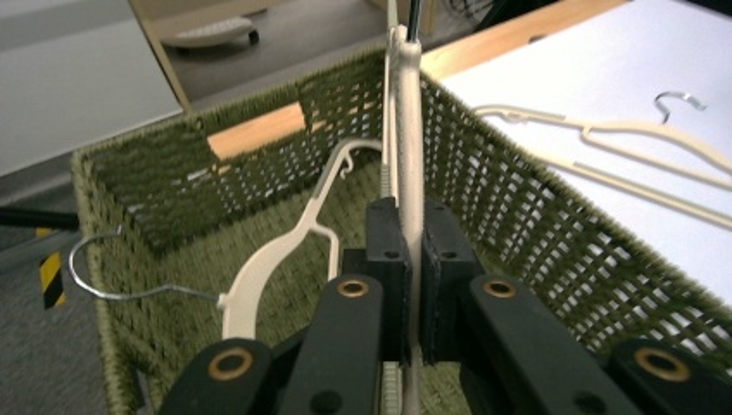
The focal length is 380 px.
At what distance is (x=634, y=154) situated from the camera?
1.312ft

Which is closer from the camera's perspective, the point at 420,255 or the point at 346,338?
the point at 346,338

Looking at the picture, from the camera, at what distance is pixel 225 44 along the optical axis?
71.18 inches

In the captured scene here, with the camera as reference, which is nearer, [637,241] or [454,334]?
[454,334]

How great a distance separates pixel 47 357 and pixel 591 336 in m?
1.192

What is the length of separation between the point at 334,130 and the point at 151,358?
0.776ft

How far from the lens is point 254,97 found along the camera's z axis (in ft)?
0.956

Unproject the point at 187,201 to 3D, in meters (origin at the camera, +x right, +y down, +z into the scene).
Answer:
(-0.153, -0.005, 0.319)

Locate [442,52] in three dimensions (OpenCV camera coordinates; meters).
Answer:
(0.120, -0.243, 0.585)

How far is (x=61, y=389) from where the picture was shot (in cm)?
87.4

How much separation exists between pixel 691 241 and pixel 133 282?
45.2 cm

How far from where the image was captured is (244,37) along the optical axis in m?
1.844

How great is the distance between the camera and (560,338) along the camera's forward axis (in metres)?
0.058

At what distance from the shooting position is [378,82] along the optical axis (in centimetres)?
35.3

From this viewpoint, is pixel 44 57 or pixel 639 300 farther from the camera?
pixel 44 57

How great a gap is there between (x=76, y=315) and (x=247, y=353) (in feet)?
4.033

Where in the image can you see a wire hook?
(410,130)

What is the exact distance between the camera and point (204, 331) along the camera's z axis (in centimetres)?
29.1
